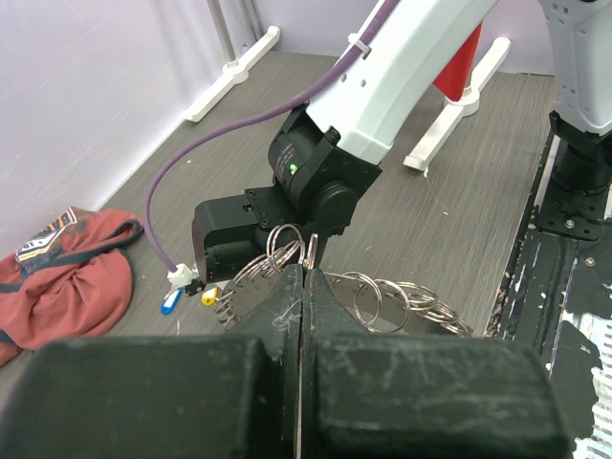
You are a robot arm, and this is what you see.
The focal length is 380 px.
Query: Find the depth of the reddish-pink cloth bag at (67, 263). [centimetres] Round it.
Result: ~57 cm.
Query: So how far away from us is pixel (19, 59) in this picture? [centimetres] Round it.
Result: ~58 cm.
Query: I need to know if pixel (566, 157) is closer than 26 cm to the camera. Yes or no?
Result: No.
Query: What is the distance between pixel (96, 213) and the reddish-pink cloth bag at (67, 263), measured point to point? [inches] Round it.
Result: ~6 in.
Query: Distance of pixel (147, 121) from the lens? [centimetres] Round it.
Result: ~80 cm.
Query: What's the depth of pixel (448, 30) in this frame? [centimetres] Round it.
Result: ~23 cm.
